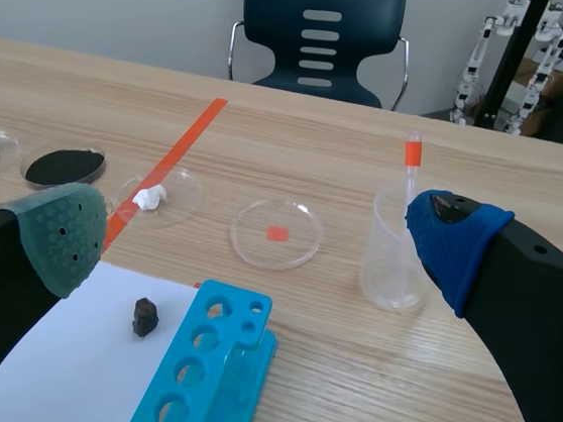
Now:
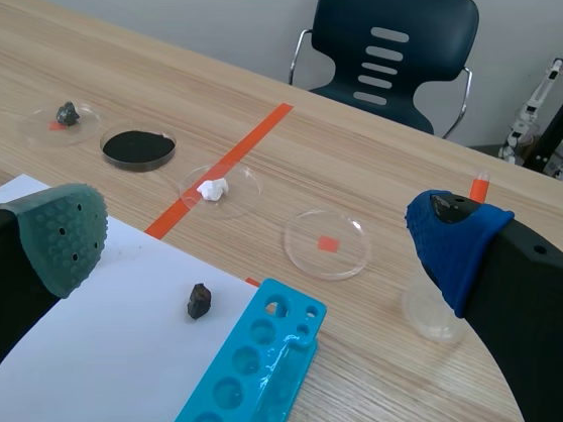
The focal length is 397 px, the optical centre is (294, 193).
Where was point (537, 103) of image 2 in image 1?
[476, 63]
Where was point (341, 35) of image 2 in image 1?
[274, 23]
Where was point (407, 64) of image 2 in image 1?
[344, 42]
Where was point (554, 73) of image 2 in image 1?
[487, 31]
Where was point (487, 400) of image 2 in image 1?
[455, 361]
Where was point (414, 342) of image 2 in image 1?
[376, 317]
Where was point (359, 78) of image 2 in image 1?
[300, 63]
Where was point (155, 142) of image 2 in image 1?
[83, 159]
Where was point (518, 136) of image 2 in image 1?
[464, 98]
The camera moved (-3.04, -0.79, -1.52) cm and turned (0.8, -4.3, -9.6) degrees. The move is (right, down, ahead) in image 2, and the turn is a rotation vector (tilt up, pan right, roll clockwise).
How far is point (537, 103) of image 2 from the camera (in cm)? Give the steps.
Match in image 1: (476, 63)
Lens distortion: small
With the camera's turn undone = (476, 63) rotated by (-0.8, 4.3, 9.6) degrees = (532, 100)
Shift in x = 532 - 537 = -5 px, too small to triangulate
Depth by eye ≈ 162.7 cm
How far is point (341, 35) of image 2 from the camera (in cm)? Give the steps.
Match in image 1: (274, 23)
Lens distortion: small
With the camera's turn undone = (274, 23) rotated by (-0.8, 4.3, 9.6) degrees = (332, 31)
Shift in x = 332 - 341 = -9 px, too small to triangulate
Depth by eye ≈ 114.8 cm
